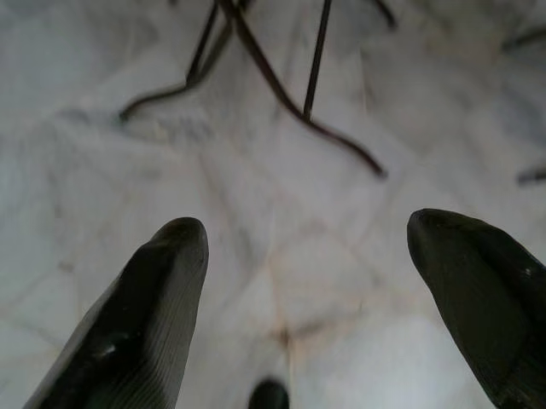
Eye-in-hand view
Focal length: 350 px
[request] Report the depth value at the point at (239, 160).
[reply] I'd say 0.826 m.
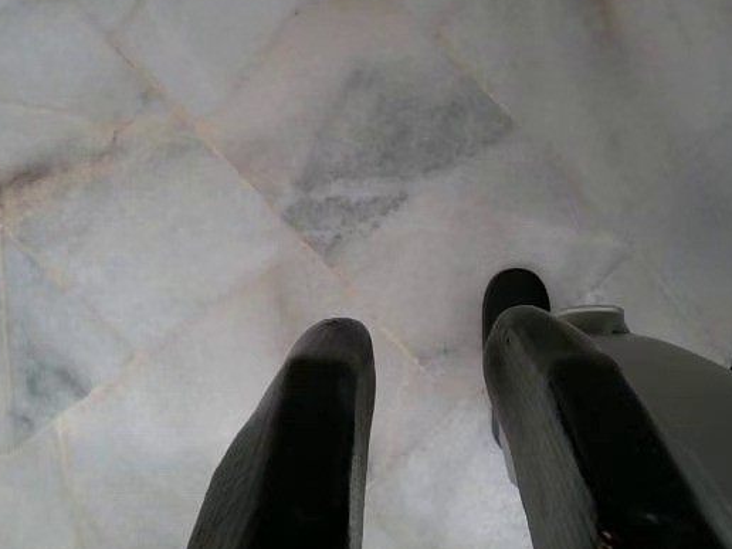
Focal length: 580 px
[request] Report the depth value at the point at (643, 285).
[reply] I'd say 0.609 m.
